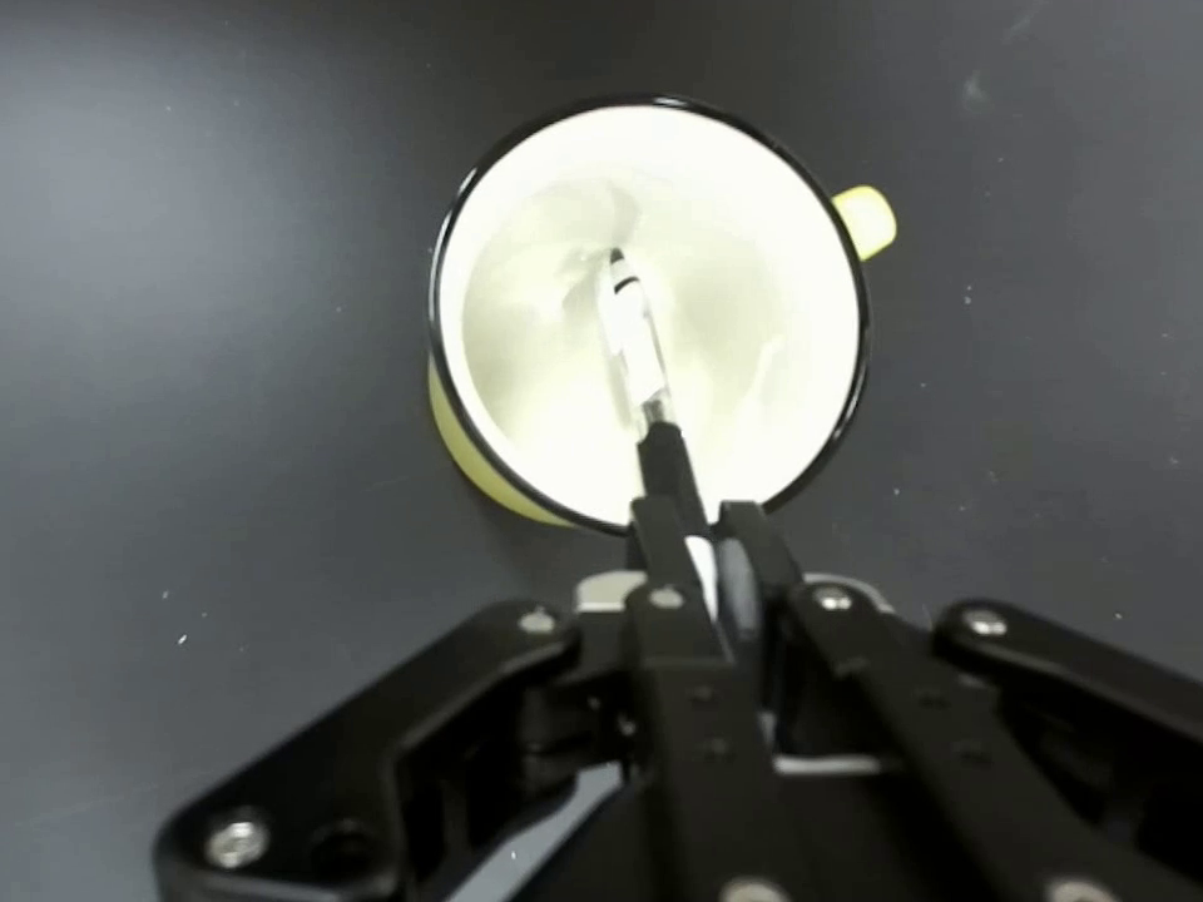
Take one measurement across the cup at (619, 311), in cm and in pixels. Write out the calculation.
True size ≈ 9.4 cm
Edges: (431, 271), (865, 364)
Size in the image = √((865 − 431)² + (364 − 271)²) = 444 px
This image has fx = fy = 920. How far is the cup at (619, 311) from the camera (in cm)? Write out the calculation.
Distance = focal length × true size ÷ size in the image = 920 × 9.4 ÷ 444 = 19.5 cm
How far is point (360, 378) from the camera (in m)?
0.267
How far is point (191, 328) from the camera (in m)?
0.260
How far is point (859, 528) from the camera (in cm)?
29.0
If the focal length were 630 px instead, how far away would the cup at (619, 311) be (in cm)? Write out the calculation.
Distance = focal length × true size ÷ size in the image = 630 × 9.4 ÷ 444 = 13.3 cm
